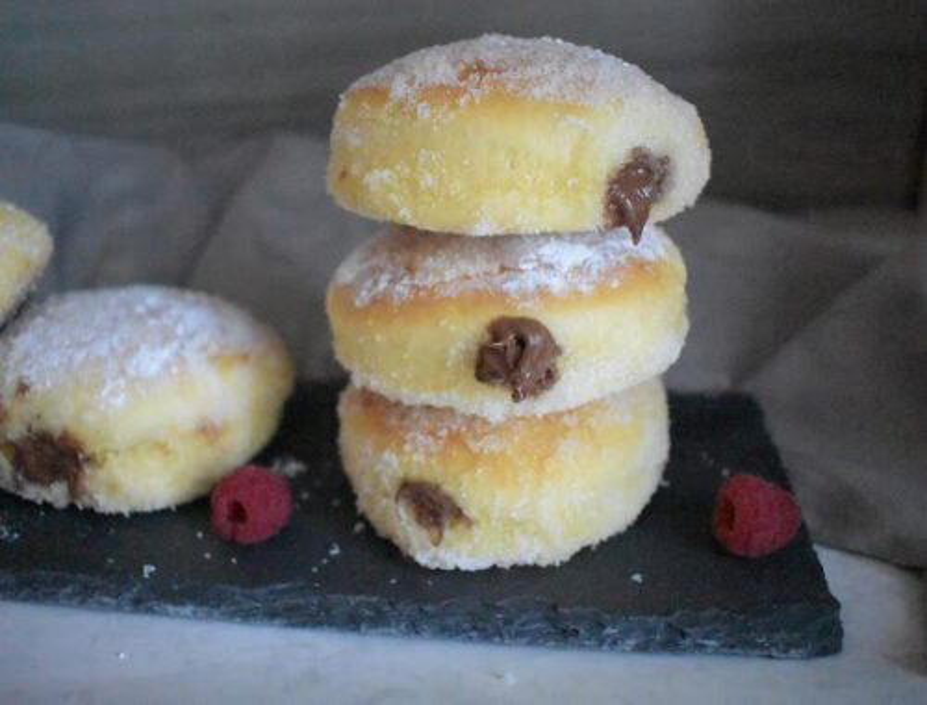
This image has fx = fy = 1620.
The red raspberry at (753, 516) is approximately 19 millimeters in width.
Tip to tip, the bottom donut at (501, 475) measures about 77 millimeters.
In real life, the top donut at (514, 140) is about 86 millimeters long.
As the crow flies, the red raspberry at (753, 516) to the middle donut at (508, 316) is 82 millimeters.
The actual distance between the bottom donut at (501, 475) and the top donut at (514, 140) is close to 83 millimeters.
